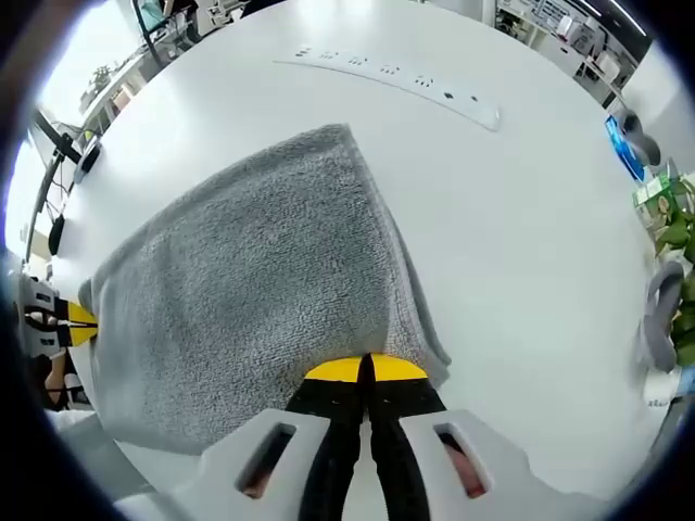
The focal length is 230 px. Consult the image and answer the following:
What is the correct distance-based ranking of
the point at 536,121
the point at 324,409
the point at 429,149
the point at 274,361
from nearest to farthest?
the point at 324,409
the point at 274,361
the point at 429,149
the point at 536,121

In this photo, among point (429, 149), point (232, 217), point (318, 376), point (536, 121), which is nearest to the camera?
point (318, 376)

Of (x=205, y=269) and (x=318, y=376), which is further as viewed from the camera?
(x=205, y=269)

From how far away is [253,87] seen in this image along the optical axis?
18.9 cm

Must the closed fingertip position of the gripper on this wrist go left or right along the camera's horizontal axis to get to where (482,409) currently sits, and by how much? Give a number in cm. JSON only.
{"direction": "right", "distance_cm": 6.9}

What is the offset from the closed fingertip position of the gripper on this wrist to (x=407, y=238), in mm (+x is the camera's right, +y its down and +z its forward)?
(18, -65, 12)

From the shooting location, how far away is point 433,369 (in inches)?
4.47

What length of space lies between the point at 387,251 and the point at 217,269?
0.102 meters

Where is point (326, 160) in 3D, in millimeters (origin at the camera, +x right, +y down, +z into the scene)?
(-22, -61, 139)

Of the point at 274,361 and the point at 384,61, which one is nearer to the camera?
the point at 274,361

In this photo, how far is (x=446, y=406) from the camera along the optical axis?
11.1cm

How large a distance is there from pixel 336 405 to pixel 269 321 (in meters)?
0.063

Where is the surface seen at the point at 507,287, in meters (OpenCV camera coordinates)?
(0.100, 0.022, 0.132)

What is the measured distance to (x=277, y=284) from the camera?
0.389ft

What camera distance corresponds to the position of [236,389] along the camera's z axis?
10.1 centimetres

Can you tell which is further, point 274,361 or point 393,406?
point 274,361

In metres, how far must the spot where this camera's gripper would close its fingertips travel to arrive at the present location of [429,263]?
0.059

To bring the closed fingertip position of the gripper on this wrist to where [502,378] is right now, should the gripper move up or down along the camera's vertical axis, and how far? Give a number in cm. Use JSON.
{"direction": "down", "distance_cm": 2.8}

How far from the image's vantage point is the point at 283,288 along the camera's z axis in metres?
0.118

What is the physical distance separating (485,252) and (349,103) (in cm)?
16.9

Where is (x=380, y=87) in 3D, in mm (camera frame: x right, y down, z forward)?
(20, -166, 184)

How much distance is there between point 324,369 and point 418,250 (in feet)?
0.289

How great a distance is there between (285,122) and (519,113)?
0.866 feet

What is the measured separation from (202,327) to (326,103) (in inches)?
8.01

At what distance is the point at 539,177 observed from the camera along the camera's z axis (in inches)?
6.30

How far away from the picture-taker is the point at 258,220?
12.9cm

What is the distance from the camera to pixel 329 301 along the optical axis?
0.116m
